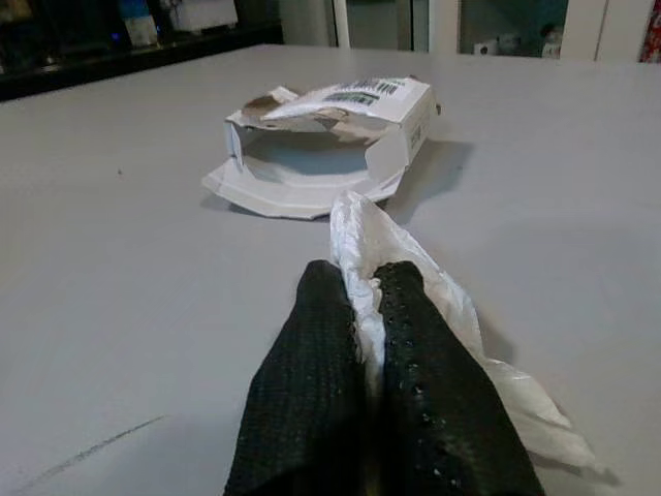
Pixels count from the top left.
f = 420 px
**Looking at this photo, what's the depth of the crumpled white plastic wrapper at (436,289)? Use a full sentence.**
The crumpled white plastic wrapper at (436,289) appears at a camera distance of 0.111 m.

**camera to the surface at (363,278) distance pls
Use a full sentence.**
The surface at (363,278) sits 0.088 m from the camera.

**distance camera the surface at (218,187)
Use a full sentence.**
The depth of the surface at (218,187) is 0.228 m.

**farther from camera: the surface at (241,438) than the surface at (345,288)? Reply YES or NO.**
NO.

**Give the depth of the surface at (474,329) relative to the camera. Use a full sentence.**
The distance between the lens and the surface at (474,329) is 0.109 m.

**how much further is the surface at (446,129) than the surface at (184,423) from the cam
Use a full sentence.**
The distance from the camera to the surface at (446,129) exceeds that to the surface at (184,423) by 0.175 m.

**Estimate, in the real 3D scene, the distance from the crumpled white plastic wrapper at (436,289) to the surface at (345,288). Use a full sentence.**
Taking depth into account, the crumpled white plastic wrapper at (436,289) and the surface at (345,288) are 0.038 m apart.

